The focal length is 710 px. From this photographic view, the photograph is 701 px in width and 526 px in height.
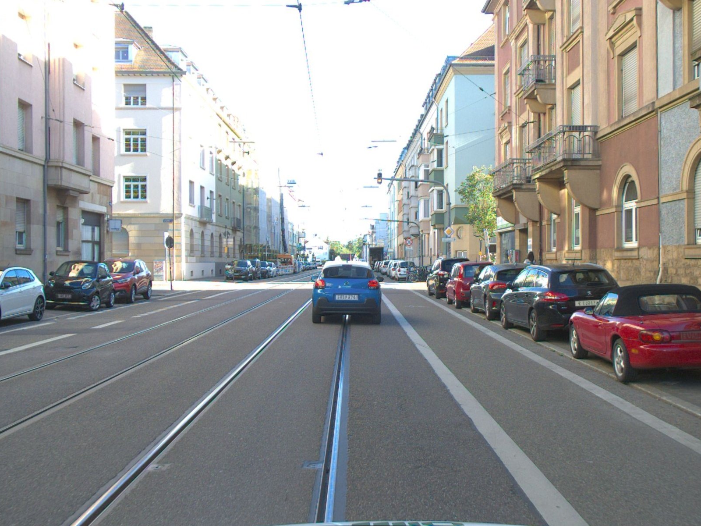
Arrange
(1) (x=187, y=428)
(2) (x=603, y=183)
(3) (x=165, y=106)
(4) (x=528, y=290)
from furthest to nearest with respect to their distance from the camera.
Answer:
1. (3) (x=165, y=106)
2. (2) (x=603, y=183)
3. (4) (x=528, y=290)
4. (1) (x=187, y=428)

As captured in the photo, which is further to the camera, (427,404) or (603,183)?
(603,183)

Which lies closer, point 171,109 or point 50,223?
point 50,223

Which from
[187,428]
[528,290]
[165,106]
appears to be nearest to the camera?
[187,428]

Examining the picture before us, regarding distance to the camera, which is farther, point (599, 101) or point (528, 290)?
point (599, 101)

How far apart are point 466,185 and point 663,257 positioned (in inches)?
1389

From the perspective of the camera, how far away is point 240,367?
10143 millimetres

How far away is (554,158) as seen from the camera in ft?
73.8

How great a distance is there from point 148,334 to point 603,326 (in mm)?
9231

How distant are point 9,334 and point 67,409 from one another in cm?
978

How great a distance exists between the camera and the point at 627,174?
1955 centimetres

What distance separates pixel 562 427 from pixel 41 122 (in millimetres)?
26836

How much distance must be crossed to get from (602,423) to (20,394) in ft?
21.3

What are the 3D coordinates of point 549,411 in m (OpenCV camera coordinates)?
(2.12, 1.50, 7.47)

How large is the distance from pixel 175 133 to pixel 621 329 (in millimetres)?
46657

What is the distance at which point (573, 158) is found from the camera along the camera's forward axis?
2391cm

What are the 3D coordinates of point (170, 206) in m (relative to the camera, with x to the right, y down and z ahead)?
(-13.13, -3.97, 52.09)

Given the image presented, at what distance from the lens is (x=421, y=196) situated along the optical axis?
69172mm

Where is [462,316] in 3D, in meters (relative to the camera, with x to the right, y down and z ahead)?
(3.15, 1.45, 19.93)

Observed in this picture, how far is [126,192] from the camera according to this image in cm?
5242

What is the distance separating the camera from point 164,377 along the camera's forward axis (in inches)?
370

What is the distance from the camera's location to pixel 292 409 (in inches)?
285

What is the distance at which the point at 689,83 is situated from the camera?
51.5ft
